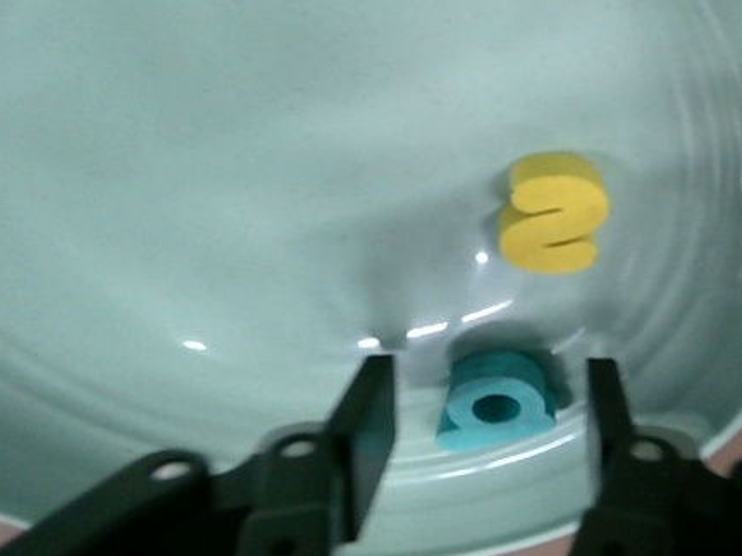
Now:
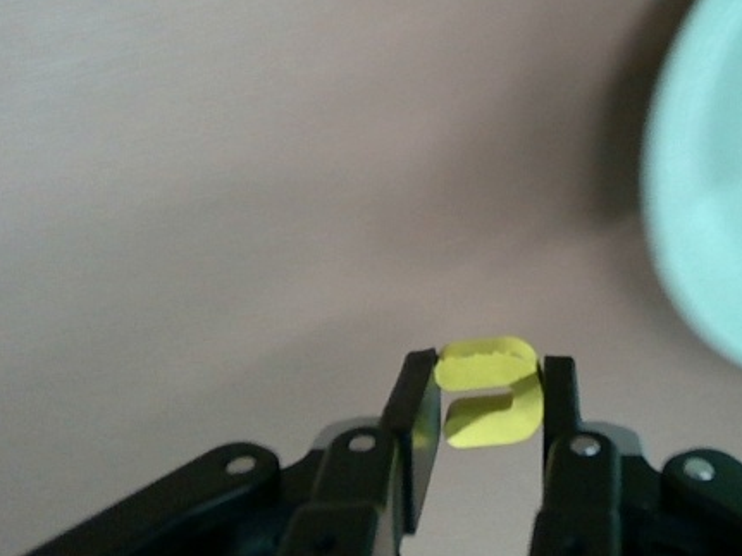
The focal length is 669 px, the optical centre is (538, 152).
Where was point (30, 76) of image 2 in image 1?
out of view
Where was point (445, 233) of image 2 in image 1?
out of view
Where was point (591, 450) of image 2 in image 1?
on the gripper
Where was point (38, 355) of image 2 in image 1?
out of view
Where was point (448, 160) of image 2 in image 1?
out of view
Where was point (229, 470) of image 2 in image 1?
on the gripper
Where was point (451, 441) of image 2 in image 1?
moved
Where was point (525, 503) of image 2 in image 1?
out of view
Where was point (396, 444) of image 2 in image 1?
on the gripper
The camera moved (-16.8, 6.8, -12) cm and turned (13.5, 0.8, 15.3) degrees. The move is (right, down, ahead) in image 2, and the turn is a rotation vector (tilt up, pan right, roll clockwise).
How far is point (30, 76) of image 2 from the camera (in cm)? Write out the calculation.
In image 1: out of view, so can't triangulate
Depth by eye ≈ 19.3 cm
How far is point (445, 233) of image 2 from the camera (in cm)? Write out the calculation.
In image 1: out of view, so can't triangulate
Depth by eye ≈ 23.2 cm
